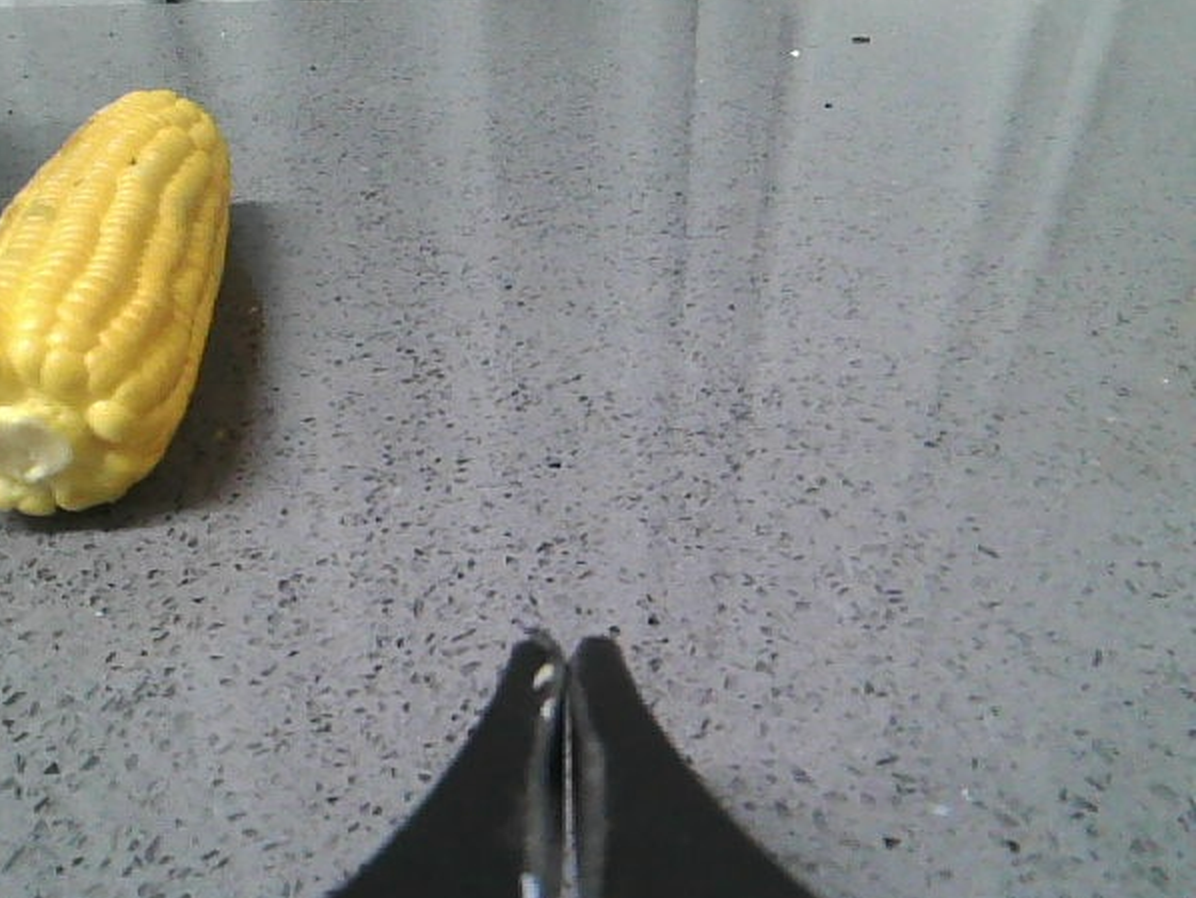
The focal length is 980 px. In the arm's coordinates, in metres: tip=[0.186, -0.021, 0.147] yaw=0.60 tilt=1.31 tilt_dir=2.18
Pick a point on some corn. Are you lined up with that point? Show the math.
Corn: at (61, 345)
Going straight down, the gripper lands at: (579, 890)
Gap right in the picture ≈ -0.090 m
Gap up in the picture ≈ 0.081 m
Picture right, in the arm's axes = (cos(yaw), sin(yaw)) = (cos(0.60), sin(0.60)) = (0.825, 0.565)
Picture up, in the arm's axes = (-sin(yaw), cos(yaw)) = (-0.565, 0.825)
Move = gap right × picture right + gap up × picture up = -0.090 × (0.825, 0.565) + 0.081 × (-0.565, 0.825) = (-0.120, 0.016) m
Target = tip + move = (0.186, -0.021) + (-0.120, 0.016) = (0.066, -0.005) m
Distance to move = √((-0.120)² + 0.016²) = 0.121 m
Lined up (within 0.02 m)? 0.121 ≥ 0.02, so no
